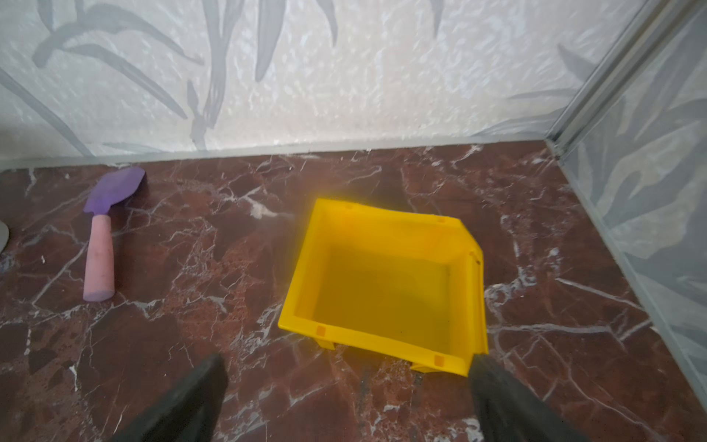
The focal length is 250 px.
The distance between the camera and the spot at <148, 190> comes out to 375 mm.
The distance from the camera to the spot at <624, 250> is 342 mm.
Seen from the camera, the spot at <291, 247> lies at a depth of 317 mm.
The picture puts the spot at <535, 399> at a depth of 70 mm.
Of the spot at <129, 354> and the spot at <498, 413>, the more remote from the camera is the spot at <129, 354>.
